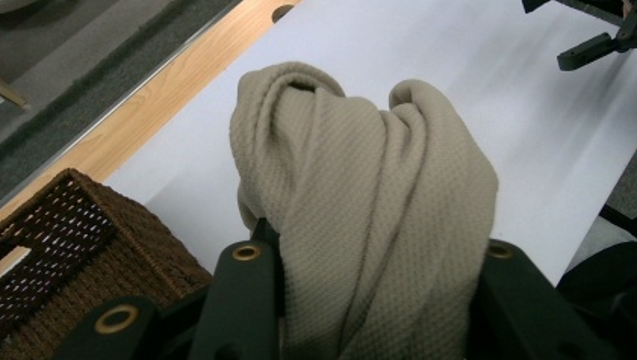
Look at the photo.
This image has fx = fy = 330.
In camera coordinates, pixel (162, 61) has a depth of 50.2 in.
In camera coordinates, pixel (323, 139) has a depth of 2.9 in.
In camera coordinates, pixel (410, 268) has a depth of 2.7 in.
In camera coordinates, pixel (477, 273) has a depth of 2.7 in.
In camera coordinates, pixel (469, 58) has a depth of 18.1 in.
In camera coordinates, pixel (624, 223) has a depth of 18.8 in.
